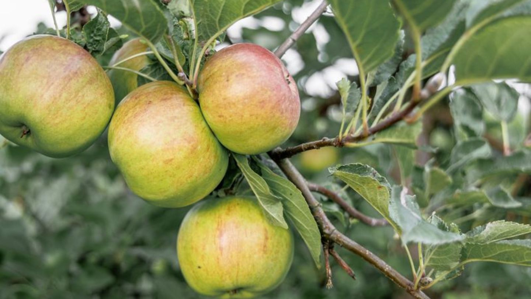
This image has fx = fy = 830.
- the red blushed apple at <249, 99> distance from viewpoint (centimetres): 48.8
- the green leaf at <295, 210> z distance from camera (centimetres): 52.2
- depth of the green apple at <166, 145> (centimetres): 48.9
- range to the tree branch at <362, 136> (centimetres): 47.7
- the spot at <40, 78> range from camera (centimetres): 49.2
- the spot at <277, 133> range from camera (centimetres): 50.0
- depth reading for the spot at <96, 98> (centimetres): 50.7
